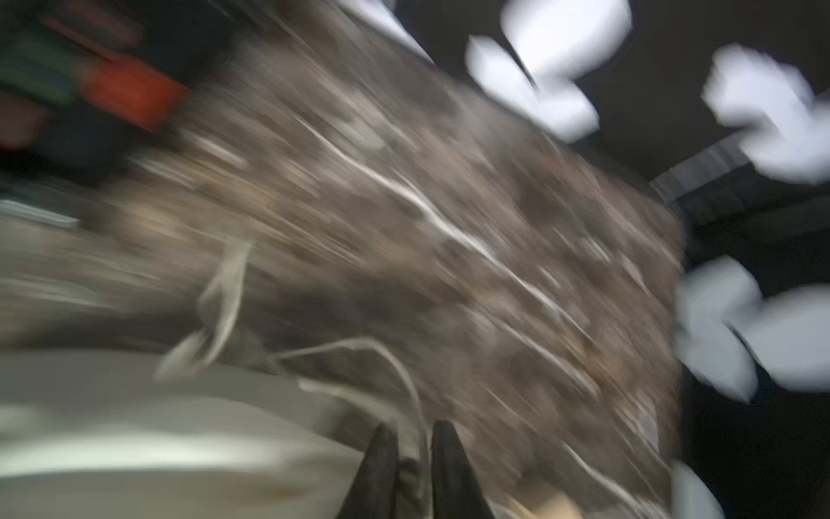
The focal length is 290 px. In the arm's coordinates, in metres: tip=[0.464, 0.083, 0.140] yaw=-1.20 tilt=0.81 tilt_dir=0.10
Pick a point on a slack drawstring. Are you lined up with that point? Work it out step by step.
Slack drawstring: pixel (404, 377)
Where the gripper would land if lowered vertically: (367, 397)
Offset right in the image ~ 0.028 m
Offset up in the image ~ 0.013 m
Image right, in the arm's axes = (cos(yaw), sin(yaw)) = (cos(-1.20), sin(-1.20)) = (0.362, -0.932)
Image up, in the arm's axes = (-sin(yaw), cos(yaw)) = (0.932, 0.362)
Move = offset right * image right + offset up * image up = 0.028 * (0.362, -0.932) + 0.013 * (0.932, 0.362) = (0.022, -0.021) m
Target = tip + move = (0.464, 0.083) + (0.022, -0.021) = (0.486, 0.062) m
Distance to move = sqrt(0.022**2 + (-0.021)**2) = 0.030 m
Lined up (within 0.02 m)? 0.030 >= 0.02, so no
